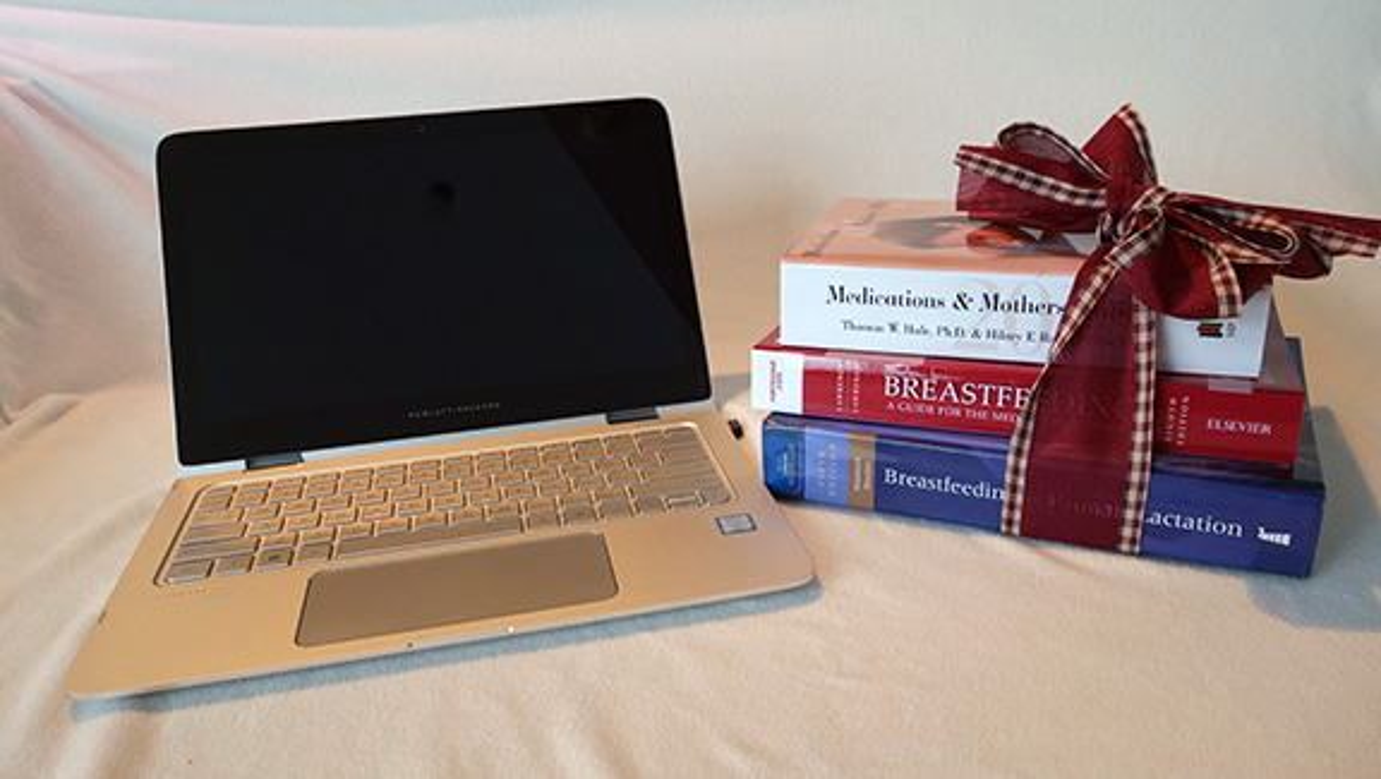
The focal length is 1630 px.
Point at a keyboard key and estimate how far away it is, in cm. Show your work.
Location: (427, 538)
Endpoints: (336, 552), (521, 523)
Apparent size = √((521 - 336)² + (552 - 523)²) = 187 px
Real size ≈ 8.9 cm
Depth = focal length · real size / apparent size = 1630 · 8.9 / 187 = 77.6 cm
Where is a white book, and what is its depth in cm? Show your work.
Location: (965, 291)
Endpoints: (782, 262), (1262, 339)
Apparent size = √((1262 - 782)² + (339 - 262)²) = 486 px
Real size ≈ 23.2 cm
Depth = focal length · real size / apparent size = 1630 · 23.2 / 486 = 77.8 cm
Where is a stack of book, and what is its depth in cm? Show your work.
Location: (969, 363)
Endpoints: (782, 324), (1319, 468)
Apparent size = √((1319 - 782)² + (468 - 324)²) = 556 px
Real size ≈ 26.6 cm
Depth = focal length · real size / apparent size = 1630 · 26.6 / 556 = 78.0 cm
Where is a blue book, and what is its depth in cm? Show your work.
Location: (974, 490)
Endpoints: (763, 451), (1319, 518)
Apparent size = √((1319 - 763)² + (518 - 451)²) = 560 px
Real size ≈ 26.8 cm
Depth = focal length · real size / apparent size = 1630 · 26.8 / 560 = 78.0 cm
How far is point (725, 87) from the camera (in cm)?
112.3
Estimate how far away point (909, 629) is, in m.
0.728
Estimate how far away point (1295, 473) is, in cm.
73.7
